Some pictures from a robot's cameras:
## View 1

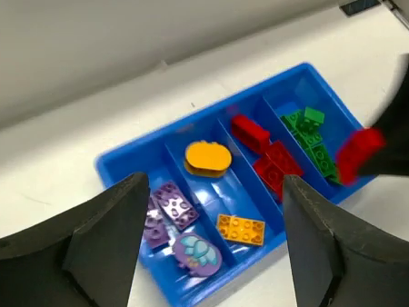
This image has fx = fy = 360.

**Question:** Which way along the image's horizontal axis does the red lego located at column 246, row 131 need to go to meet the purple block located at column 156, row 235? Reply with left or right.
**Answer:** left

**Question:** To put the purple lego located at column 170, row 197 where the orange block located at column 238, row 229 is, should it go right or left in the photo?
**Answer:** right

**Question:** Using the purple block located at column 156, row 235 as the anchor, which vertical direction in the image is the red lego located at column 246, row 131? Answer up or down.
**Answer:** up

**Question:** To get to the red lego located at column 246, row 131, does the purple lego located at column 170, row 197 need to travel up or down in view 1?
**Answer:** up

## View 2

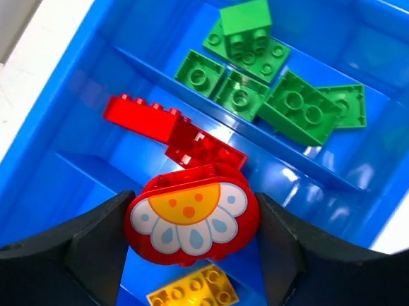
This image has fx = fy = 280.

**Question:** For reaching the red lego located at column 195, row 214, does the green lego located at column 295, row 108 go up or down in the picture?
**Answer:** down

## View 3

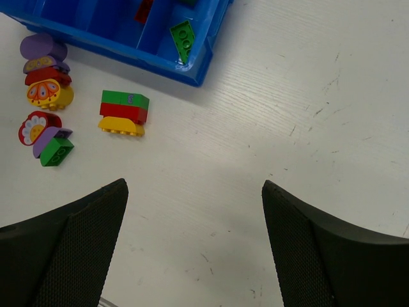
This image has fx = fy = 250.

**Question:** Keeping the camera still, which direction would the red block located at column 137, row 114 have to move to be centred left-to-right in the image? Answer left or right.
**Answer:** right

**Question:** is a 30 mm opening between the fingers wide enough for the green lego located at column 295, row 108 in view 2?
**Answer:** Nope.

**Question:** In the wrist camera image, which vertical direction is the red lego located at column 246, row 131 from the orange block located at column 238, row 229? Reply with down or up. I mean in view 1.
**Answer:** up

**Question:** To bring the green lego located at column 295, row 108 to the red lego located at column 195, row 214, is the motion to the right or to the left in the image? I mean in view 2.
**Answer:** left

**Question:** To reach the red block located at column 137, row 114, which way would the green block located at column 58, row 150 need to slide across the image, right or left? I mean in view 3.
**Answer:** right

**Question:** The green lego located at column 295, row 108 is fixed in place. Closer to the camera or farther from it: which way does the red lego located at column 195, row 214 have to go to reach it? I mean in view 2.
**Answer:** farther

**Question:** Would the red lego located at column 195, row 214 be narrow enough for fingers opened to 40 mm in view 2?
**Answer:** Nope.

